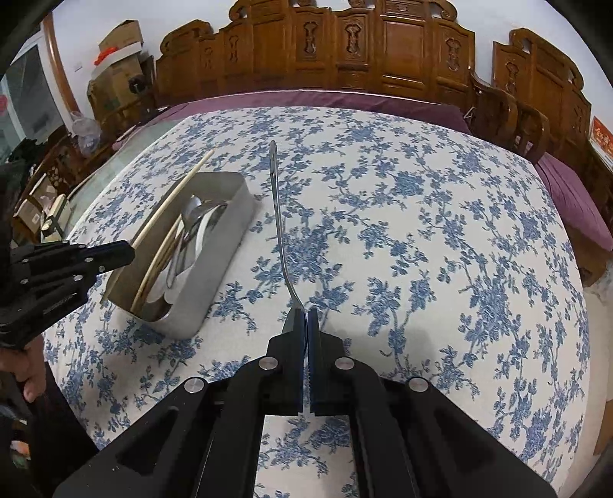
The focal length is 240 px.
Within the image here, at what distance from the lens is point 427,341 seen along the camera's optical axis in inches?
7.56

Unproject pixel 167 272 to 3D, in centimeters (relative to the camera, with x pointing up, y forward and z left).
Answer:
(-1.7, 25.3, 16.8)

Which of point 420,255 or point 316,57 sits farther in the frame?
point 316,57

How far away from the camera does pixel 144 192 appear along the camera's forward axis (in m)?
0.396

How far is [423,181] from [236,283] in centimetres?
30.5

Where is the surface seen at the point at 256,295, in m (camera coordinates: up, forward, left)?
(-0.038, 0.240, 0.050)

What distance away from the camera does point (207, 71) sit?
1076mm

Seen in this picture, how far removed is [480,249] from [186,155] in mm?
584

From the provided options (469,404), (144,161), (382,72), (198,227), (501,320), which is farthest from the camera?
(382,72)

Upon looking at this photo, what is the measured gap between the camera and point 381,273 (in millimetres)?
239

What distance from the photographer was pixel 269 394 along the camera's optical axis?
0.226 feet

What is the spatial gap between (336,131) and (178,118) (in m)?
1.129

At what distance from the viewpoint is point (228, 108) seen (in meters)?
0.937

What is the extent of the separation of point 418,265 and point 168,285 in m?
0.282

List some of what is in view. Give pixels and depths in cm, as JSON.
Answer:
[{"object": "table", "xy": [421, 214], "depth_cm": 28.0}, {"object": "metal tray", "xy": [214, 275], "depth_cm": 23.7}]

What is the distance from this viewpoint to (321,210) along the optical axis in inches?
11.78

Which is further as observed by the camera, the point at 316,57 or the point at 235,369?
the point at 316,57

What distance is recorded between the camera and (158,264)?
26.8 cm
